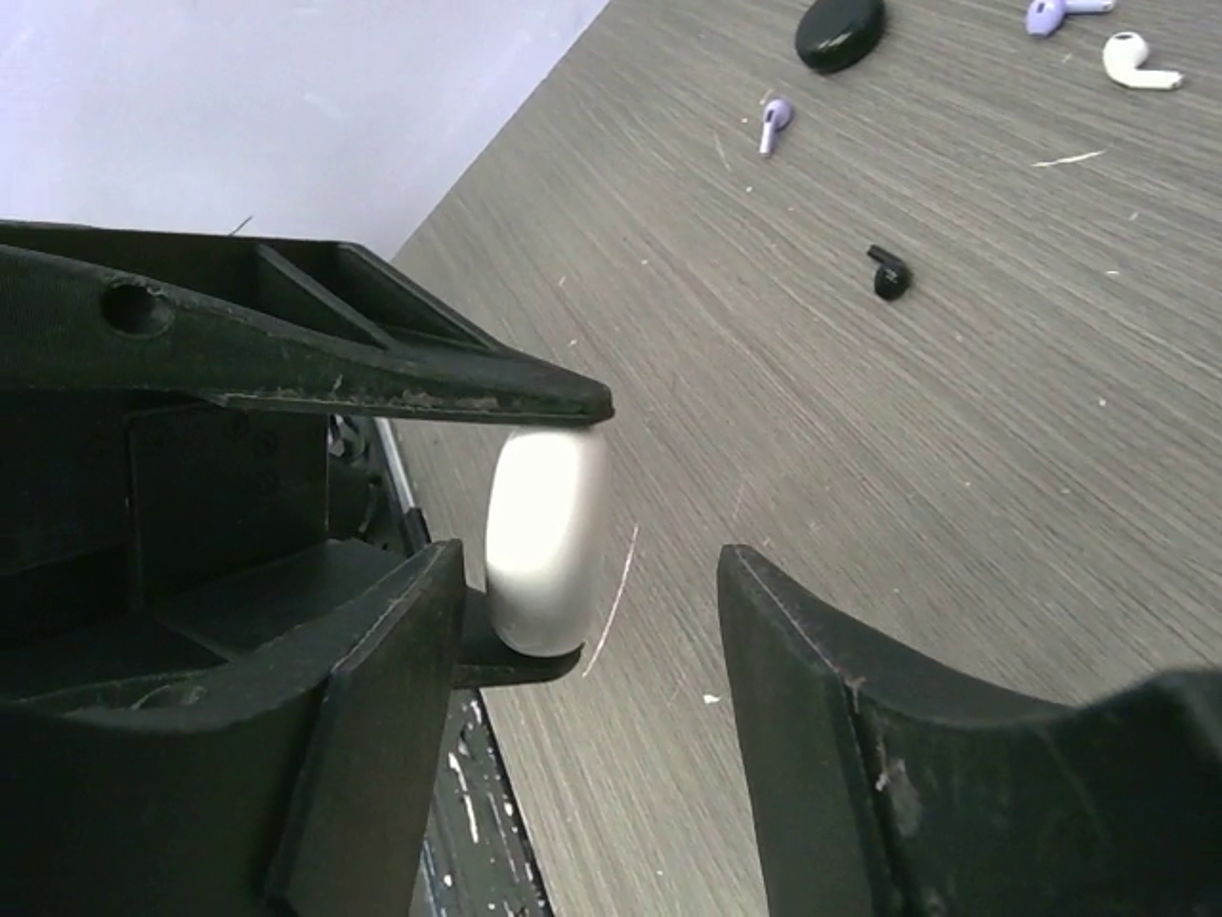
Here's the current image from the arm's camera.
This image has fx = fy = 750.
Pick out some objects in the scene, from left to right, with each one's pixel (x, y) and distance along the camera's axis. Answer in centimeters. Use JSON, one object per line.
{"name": "white earbud", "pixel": [547, 520], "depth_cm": 13.3}
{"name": "purple earbud", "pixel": [778, 113], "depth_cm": 41.1}
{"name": "black earbud", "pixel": [892, 277], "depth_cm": 33.0}
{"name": "white earbud", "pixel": [1125, 54], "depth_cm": 29.9}

